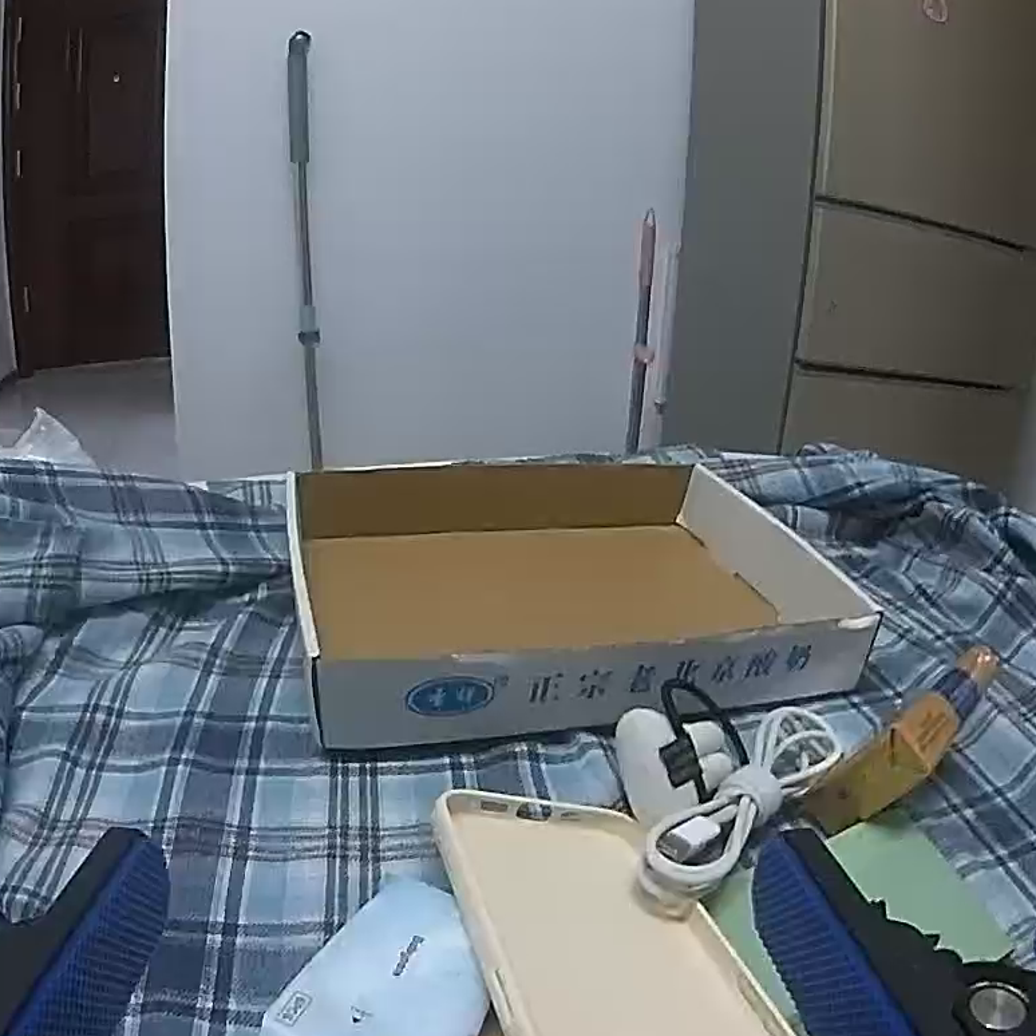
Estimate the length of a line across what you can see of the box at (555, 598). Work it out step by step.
Real size ~ 25.8 cm
Edge pixels: (298, 612), (853, 582)
Size in the image = sqrt((853 - 298)**2 + (612 - 582)**2) = 556 px
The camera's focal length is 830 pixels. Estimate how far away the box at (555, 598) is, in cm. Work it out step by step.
Depth = focal length * real size / size in the image = 830 * 25.8 / 556 = 38.5 cm
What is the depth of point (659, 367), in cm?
156.0
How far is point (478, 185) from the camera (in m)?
1.331
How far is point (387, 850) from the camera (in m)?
0.258
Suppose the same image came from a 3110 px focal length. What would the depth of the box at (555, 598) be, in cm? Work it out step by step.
Depth = focal length * real size / size in the image = 3110 * 25.8 / 556 = 144.3 cm
